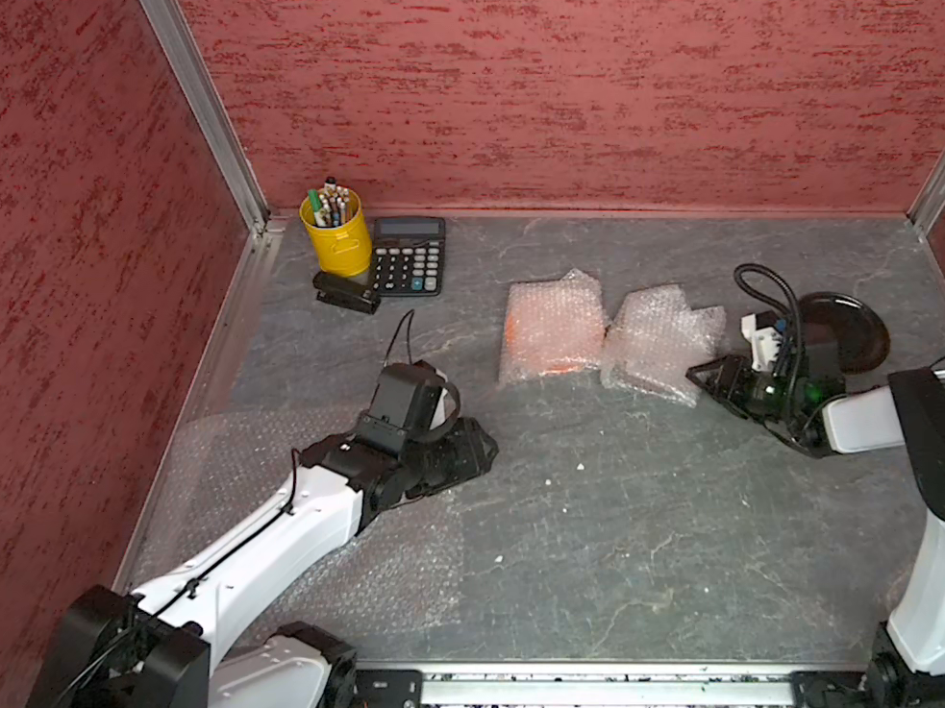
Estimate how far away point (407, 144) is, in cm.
114.6
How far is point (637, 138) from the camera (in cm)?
113.1
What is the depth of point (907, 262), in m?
1.192
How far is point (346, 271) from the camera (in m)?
1.132
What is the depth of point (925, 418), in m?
0.555
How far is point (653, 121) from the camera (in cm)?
110.5
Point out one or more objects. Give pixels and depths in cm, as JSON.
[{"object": "yellow pen cup", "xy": [336, 224], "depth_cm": 105.2}, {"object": "black calculator", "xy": [407, 256], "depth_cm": 114.3}, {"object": "black stapler", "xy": [348, 292], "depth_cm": 108.8}, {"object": "pens in cup", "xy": [330, 207], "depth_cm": 101.2}, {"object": "bubble wrapped orange plate", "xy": [553, 337], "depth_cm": 102.4}]
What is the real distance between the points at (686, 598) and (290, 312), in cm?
71.7
